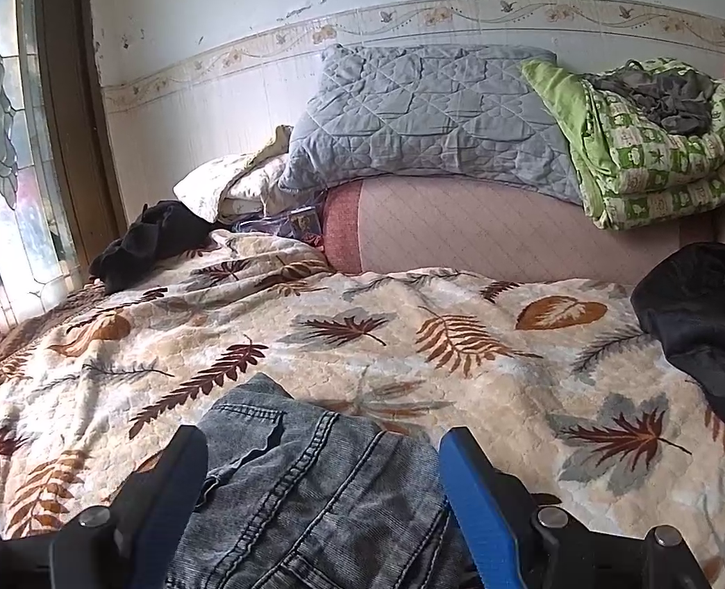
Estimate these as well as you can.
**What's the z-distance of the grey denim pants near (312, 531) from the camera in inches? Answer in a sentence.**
The z-distance from the camera to the grey denim pants near (312, 531) is 9.3in.

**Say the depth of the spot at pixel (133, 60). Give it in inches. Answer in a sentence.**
The photo places the spot at pixel (133, 60) at a depth of 46.4in.

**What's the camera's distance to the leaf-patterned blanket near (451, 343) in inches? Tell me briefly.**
The depth of the leaf-patterned blanket near (451, 343) is 20.7in.

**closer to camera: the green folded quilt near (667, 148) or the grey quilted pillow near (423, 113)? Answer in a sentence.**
Comparing how far the green folded quilt near (667, 148) and the grey quilted pillow near (423, 113) are from the camera, the nearer is the green folded quilt.

